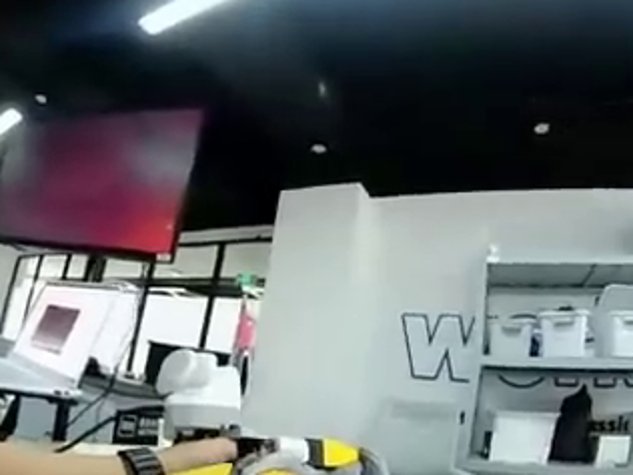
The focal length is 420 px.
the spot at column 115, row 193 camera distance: 83 cm
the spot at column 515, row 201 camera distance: 296 cm
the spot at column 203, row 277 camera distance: 445 cm
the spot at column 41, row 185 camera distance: 88 cm
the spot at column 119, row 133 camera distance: 90 cm
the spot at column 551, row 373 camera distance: 239 cm
